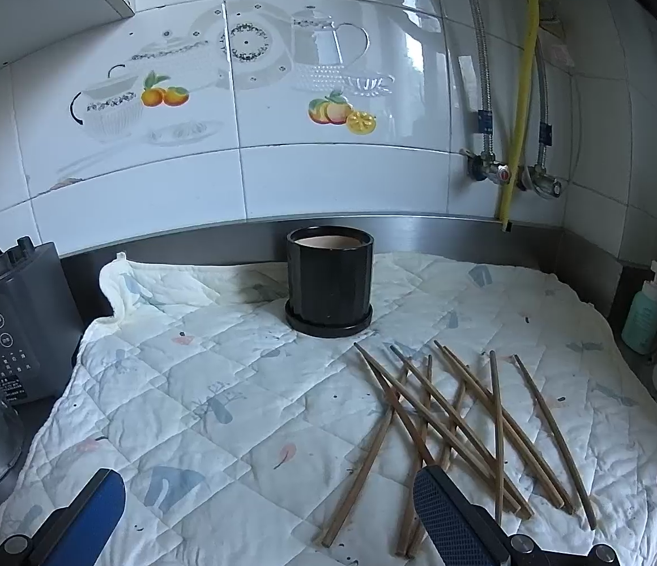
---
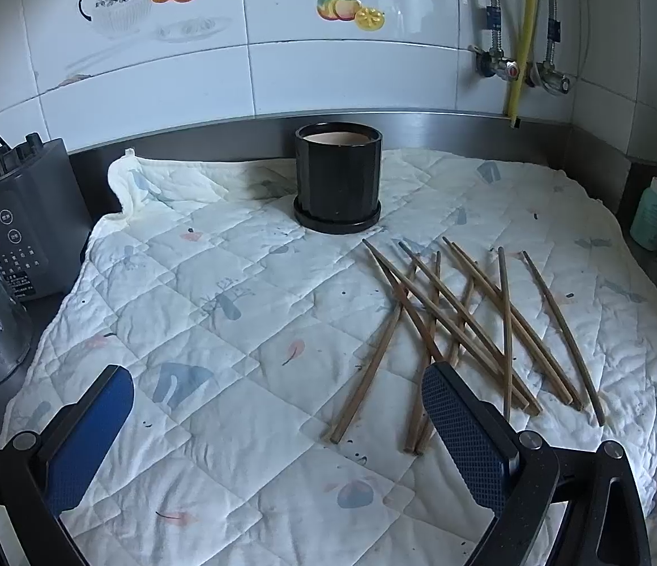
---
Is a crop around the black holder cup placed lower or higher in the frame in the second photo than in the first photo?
higher
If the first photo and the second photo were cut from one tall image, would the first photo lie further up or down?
up
